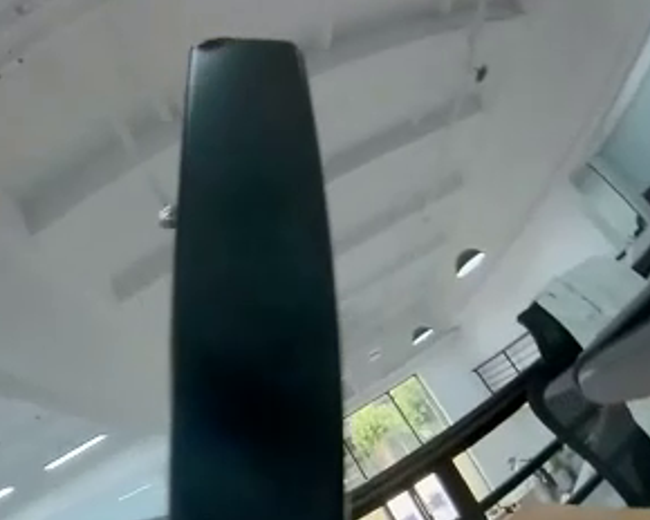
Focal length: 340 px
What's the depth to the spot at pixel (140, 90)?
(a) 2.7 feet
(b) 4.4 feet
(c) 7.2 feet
(c) 7.2 feet
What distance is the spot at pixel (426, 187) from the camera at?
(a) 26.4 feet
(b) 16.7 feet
(b) 16.7 feet
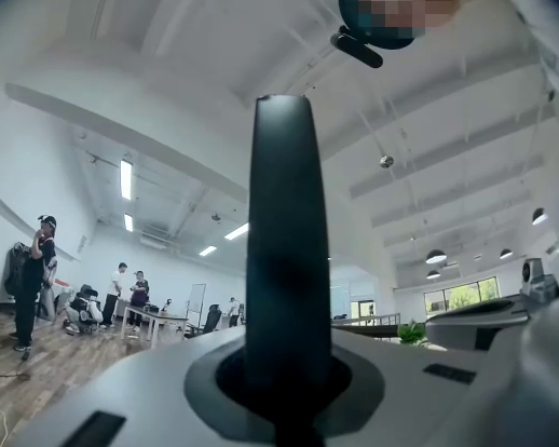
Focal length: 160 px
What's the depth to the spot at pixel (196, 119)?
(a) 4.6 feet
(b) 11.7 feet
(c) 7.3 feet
(a) 4.6 feet
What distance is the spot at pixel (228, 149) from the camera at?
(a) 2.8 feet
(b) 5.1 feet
(b) 5.1 feet
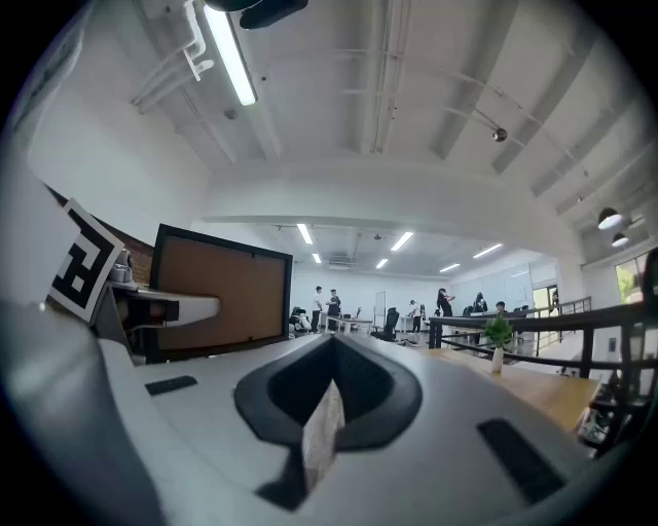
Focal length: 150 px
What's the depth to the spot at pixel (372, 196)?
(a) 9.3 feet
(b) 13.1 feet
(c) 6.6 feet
(c) 6.6 feet
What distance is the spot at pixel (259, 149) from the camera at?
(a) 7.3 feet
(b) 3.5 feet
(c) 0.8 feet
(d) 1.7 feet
(a) 7.3 feet
